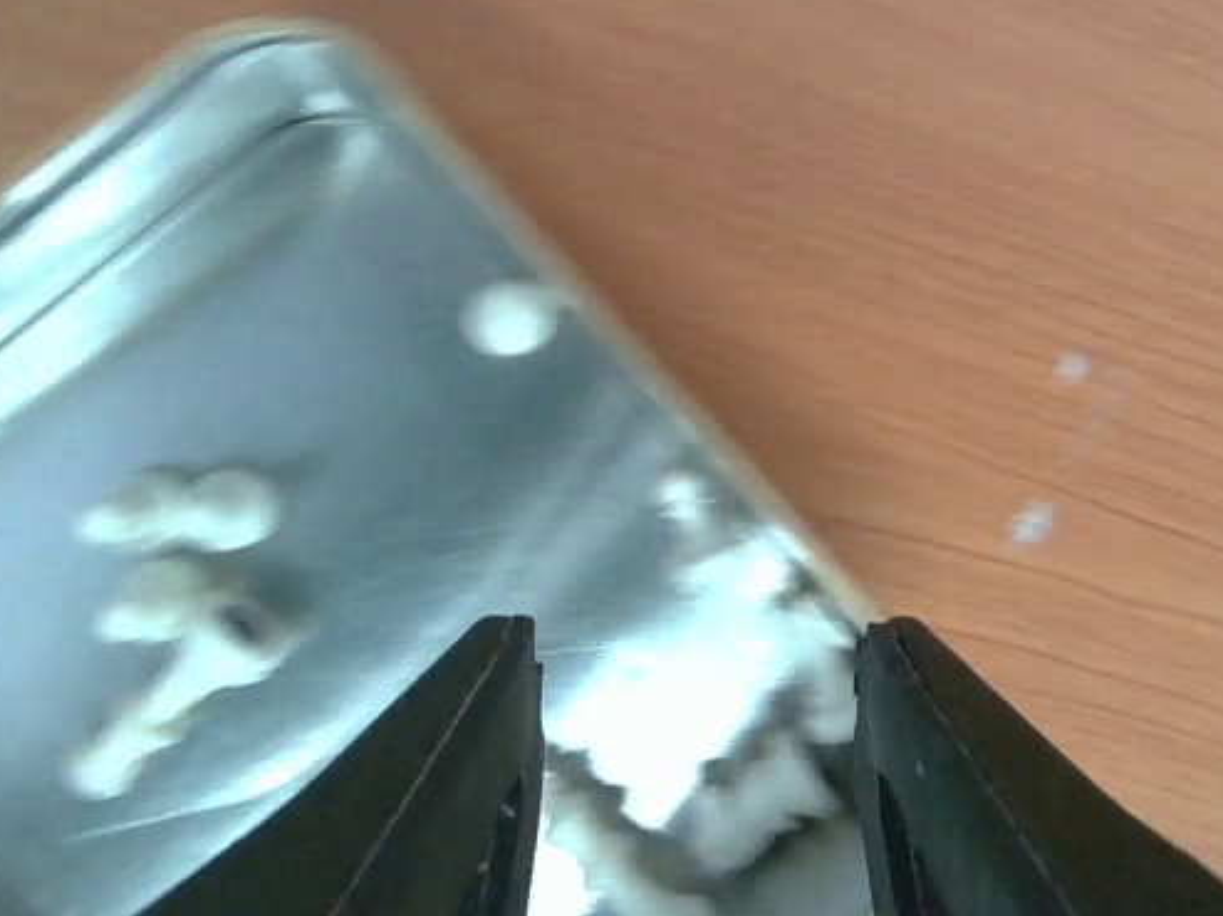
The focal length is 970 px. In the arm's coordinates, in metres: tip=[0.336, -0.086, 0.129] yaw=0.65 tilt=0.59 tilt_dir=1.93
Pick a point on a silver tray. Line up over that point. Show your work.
Silver tray: pixel (231, 280)
Going straight down, the gripper lands at: (601, 562)
Gap right in the image ~ -0.077 m
Gap up in the image ~ 0.059 m
Image right, in the arm's axes = (cos(yaw), sin(yaw)) = (cos(0.65), sin(0.65)) = (0.796, 0.605)
Image up, in the arm's axes = (-sin(yaw), cos(yaw)) = (-0.605, 0.796)
Move = gap right * image right + gap up * image up = -0.077 * (0.796, 0.605) + 0.059 * (-0.605, 0.796) = (-0.097, 0.000) m
Target = tip + move = (0.336, -0.086) + (-0.097, 0.000) = (0.239, -0.086) m
Distance to move = sqrt((-0.097)**2 + 0.000**2) = 0.097 m
Lined up already (within 0.02 m)? 0.097 >= 0.02, so no
